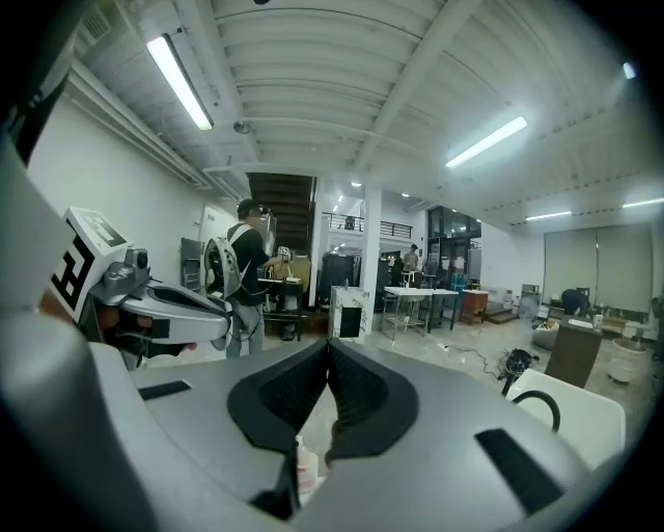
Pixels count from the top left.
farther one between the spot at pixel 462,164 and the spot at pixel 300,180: spot at pixel 300,180
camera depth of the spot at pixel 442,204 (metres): 2.85
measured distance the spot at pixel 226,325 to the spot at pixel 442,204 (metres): 3.92
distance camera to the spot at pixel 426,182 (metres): 2.58
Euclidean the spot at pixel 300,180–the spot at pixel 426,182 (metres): 2.47
